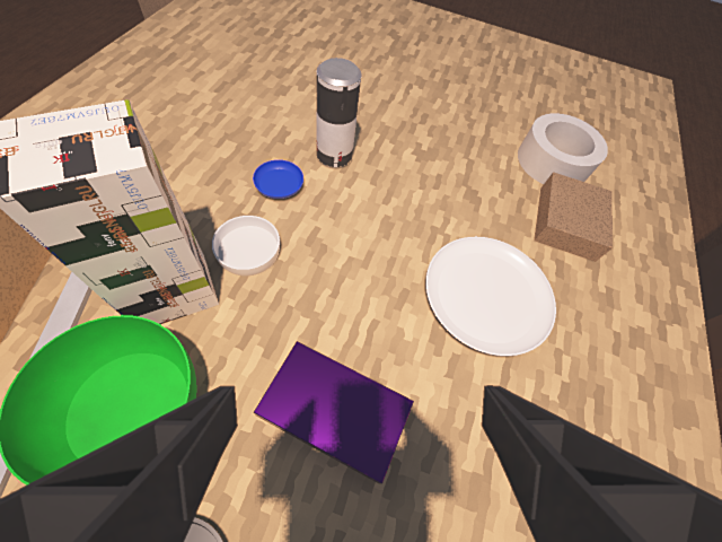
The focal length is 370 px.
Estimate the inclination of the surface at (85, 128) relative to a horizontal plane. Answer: Around 0°.
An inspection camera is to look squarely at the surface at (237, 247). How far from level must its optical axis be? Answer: Around 90°.
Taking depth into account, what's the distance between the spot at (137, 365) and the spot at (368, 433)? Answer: Around 23.8 cm.
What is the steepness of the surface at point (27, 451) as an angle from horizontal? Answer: Around 80°.
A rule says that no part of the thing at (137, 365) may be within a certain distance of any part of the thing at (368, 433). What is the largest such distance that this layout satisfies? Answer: Around 5.1 cm.
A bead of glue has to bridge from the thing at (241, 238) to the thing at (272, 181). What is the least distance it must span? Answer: Around 4.0 cm.
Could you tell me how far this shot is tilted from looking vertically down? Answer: Around 31°.
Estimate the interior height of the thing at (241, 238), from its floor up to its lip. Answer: Around 1.7 cm.
